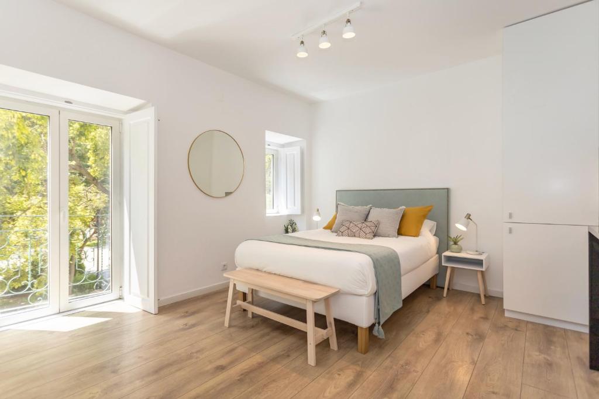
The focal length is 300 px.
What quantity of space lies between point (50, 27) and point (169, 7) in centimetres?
97

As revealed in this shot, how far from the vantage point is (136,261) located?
126 inches

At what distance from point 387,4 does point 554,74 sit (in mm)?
1589

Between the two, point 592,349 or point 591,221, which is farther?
point 591,221

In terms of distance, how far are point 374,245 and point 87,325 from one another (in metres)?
2.71

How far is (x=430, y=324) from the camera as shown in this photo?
2.71 meters

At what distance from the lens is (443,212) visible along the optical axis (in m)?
3.84

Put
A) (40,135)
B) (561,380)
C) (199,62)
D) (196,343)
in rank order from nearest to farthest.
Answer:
(561,380) < (196,343) < (40,135) < (199,62)

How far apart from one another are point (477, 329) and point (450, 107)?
103 inches

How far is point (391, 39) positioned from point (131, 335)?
3.68 m

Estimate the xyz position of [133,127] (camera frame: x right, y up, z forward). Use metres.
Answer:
(-1.79, 0.77, 3.25)

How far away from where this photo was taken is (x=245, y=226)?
166 inches

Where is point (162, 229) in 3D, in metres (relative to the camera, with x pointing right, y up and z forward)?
(-1.49, -0.32, 3.29)

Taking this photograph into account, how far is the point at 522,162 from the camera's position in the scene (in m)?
2.78

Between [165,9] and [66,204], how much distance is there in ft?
6.79

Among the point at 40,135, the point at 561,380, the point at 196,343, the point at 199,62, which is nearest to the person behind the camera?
the point at 561,380

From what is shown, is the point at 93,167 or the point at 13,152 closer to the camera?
the point at 13,152

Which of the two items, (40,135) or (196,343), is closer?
(196,343)

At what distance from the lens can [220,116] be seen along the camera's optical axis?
3.87m

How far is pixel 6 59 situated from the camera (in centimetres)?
228

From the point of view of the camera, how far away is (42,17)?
2443 millimetres

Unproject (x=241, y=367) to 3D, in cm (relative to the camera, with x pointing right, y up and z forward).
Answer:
(-39, -114, 204)

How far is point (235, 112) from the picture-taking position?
4043 mm
